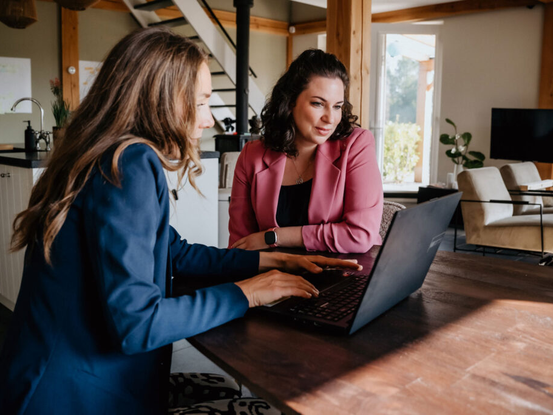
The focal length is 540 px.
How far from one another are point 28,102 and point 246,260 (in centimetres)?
680

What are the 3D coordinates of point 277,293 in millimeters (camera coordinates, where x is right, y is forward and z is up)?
(2, 1091, -173)

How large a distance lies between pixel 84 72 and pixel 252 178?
6473 mm

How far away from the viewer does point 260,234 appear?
67.9 inches

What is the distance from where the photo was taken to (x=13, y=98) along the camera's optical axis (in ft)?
23.0

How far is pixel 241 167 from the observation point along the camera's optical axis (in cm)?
196

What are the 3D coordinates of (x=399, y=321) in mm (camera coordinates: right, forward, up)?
(238, 1046, -219)

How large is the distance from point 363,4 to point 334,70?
186 centimetres

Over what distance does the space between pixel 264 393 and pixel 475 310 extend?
0.54 meters

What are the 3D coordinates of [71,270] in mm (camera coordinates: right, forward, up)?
(-354, 942, -108)

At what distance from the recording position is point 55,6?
7213 mm

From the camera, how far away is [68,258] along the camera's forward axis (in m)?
0.94

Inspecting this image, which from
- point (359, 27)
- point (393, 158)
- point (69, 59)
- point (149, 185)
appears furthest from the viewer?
point (393, 158)

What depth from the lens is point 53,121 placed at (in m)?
7.53

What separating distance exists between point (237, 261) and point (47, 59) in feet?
22.6

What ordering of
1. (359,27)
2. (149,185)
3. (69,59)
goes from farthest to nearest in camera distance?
(69,59) > (359,27) > (149,185)

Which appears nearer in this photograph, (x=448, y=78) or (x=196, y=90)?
(x=196, y=90)

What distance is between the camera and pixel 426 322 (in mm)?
1040

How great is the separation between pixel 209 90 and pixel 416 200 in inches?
263

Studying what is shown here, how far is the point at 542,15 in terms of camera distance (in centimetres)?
655

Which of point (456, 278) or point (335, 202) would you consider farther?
point (335, 202)

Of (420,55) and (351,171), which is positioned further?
(420,55)

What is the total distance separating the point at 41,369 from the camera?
36.8 inches
